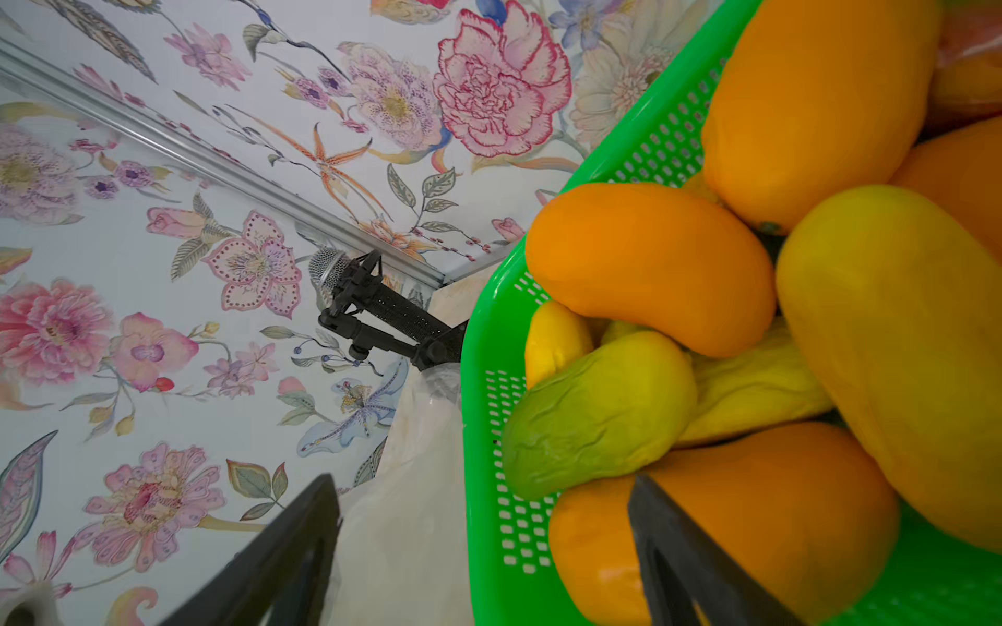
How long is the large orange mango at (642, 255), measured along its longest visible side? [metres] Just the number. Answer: 0.130
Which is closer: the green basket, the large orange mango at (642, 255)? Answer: large orange mango
